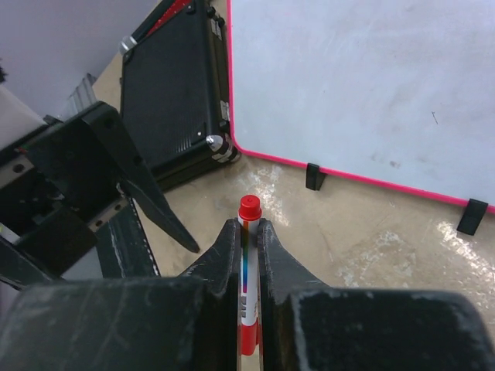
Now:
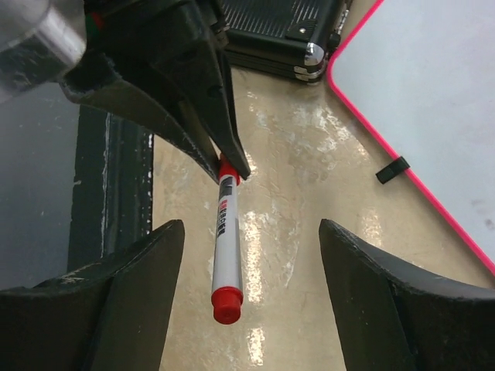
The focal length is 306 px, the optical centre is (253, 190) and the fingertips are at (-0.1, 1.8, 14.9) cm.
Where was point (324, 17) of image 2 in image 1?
[208, 117]
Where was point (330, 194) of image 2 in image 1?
[290, 222]
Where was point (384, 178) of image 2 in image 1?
[312, 186]
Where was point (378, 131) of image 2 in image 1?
[287, 158]
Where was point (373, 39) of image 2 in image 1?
[245, 108]
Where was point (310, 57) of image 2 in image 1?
[214, 145]
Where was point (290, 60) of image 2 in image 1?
[205, 155]
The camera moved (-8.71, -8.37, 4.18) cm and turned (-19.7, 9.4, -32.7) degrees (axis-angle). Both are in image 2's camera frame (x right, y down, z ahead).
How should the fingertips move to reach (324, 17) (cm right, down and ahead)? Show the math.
In image 1: (208, 117)
Lens distortion: small
Corrected for the turn = (208, 117) rotated by (19.7, -9.4, 32.7) degrees = (236, -40)
Disparity in x = 236 - 324 = -88 px
Pixels from centre = 236 - 253 = -17 px
Depth = (focal length × move right - pixels from centre × move ahead) / disparity = (306 × (-8.71) - (-17) × 4.18) / (-88) = (-2665.26 - (-71.06)) / (-88) = -2594.2 / (-88) = 29.5 cm
Right of the camera ≈ 6.9 cm
Down from the camera ≈ -16.9 cm
Offset = (right, down, depth) - fingertips = (6.9, -16.9, 29.5) - (-0.1, 1.8, 14.9) = (7.0, -18.7, 14.6) cm
Between the fingers? no
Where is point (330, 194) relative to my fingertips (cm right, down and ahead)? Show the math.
In image 1: (290, 222)
Lens distortion: small
Corrected for the turn = (290, 222) rotated by (19.7, -9.4, 32.7) degrees = (248, 122)
Disparity in x = 248 - 330 = -82 px
Pixels from centre = 248 - 253 = -5 px
Depth = (focal length × move right - pixels from centre × move ahead) / disparity = (306 × (-8.71) - (-5) × 4.18) / (-82) = (-2665.26 - (-20.9)) / (-82) = -2644.36 / (-82) = 32.2 cm
Right of the camera = (x - centre x) × depth / focal length = (330 - 253) × 32.2 / 306 = 8.1 cm
Down from the camera = (y - centre y) × depth / focal length = (194 - 190) × 32.2 / 306 = 0.4 cm
Offset = (right, down, depth) - fingertips = (8.1, 0.4, 32.2) - (-0.1, 1.8, 14.9) = (8.2, -1.4, 17.3) cm
Between the fingers? no
